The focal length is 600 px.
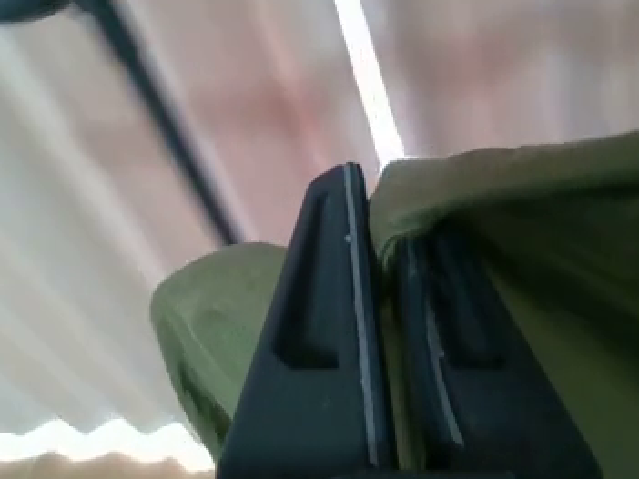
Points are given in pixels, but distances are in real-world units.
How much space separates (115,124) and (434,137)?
40.5 centimetres

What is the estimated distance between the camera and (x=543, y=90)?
0.668 m

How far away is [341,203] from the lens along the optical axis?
0.110 metres

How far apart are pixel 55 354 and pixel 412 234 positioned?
1207mm

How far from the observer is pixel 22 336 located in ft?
3.733

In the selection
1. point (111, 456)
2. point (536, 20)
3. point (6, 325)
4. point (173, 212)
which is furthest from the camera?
point (111, 456)

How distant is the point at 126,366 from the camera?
1178 millimetres

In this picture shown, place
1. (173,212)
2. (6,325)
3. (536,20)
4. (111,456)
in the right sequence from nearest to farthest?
(536,20) < (173,212) < (6,325) < (111,456)

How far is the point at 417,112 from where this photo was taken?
0.701 m

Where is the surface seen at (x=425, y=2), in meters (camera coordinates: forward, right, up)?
(0.618, 0.111, 0.250)

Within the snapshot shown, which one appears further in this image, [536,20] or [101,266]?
[101,266]

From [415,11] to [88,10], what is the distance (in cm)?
39.2

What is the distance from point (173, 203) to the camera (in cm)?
85.3

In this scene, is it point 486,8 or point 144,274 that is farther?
point 144,274

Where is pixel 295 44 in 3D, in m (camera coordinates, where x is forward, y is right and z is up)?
(0.669, -0.026, 0.221)

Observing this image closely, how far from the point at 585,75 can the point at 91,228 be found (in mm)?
710

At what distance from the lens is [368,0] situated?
613 millimetres

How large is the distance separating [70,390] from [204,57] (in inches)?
34.40

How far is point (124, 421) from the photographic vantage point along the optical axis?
135.2 cm

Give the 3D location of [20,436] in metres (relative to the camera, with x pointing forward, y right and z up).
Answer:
(1.457, -0.716, -0.471)

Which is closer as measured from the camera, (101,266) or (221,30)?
(221,30)

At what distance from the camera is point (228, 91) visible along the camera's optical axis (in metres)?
0.719

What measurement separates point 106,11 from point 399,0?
1.215 ft
